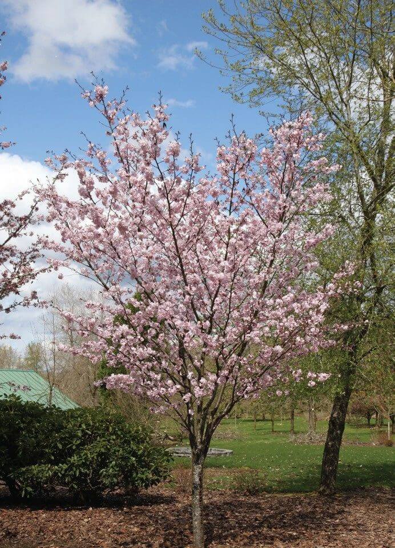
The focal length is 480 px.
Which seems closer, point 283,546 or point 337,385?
point 283,546

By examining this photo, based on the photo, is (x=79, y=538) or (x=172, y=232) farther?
(x=79, y=538)

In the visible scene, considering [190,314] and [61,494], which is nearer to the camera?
[190,314]

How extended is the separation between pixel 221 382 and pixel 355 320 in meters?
4.16

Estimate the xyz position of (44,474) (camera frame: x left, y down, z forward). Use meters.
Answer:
(2.58, 3.37, 8.10)

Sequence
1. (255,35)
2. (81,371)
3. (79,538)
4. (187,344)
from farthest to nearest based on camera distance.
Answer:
(81,371), (255,35), (79,538), (187,344)

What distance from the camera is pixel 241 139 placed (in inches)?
229

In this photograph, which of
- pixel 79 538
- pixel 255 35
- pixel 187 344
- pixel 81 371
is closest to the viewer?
pixel 187 344

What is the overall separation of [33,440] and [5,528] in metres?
1.43

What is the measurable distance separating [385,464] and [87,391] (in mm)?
18759

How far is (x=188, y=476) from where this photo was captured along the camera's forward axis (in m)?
10.2

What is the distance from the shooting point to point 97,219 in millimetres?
5727

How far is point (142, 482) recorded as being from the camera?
8.55m

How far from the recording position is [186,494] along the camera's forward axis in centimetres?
976

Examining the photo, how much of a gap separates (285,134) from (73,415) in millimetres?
6330

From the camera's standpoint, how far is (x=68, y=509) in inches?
328

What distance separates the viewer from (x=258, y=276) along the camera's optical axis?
5.60 metres

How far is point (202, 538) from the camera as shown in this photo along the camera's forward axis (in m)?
6.14

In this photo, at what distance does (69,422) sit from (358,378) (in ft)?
17.9

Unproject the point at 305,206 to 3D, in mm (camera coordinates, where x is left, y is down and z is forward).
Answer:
(-1422, -885, 6328)

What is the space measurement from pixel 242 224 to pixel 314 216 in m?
4.59

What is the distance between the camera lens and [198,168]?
564 cm

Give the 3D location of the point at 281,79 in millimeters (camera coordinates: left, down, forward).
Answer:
(-1854, -4274, 10602)
